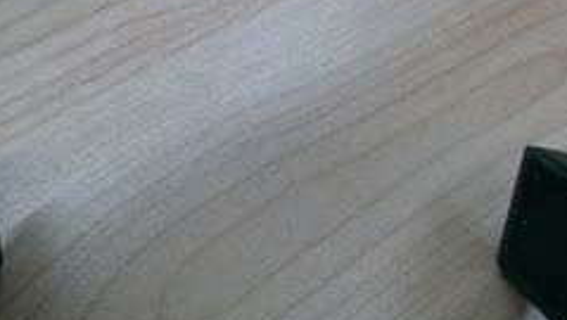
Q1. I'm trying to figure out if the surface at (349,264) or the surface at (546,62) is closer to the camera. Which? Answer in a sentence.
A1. Of the surface at (349,264) and the surface at (546,62), nearest the camera position is the surface at (349,264).

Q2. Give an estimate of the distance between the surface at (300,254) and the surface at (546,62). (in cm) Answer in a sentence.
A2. distance from the surface at (300,254) to the surface at (546,62) is roughly 7.2 cm

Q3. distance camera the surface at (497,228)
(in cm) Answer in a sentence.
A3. The camera depth at the surface at (497,228) is 10.4 cm.

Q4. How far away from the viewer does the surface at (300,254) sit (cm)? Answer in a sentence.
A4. Looking through the camera, the surface at (300,254) is about 9.6 cm away.

